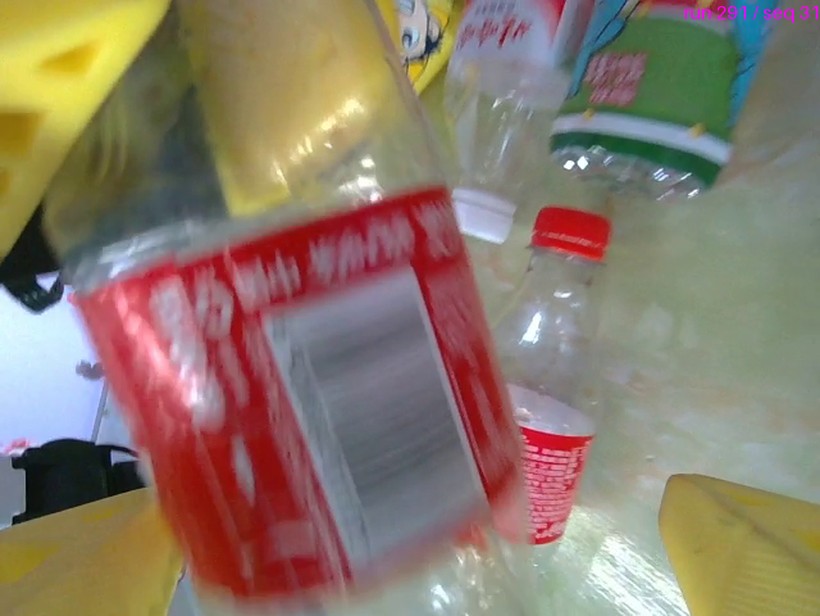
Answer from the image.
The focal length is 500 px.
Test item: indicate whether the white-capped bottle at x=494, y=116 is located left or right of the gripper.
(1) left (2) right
(2) right
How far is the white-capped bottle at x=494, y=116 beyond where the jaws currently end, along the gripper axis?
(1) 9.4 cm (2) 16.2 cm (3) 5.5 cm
(2) 16.2 cm
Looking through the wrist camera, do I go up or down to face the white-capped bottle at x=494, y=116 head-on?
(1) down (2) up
(2) up
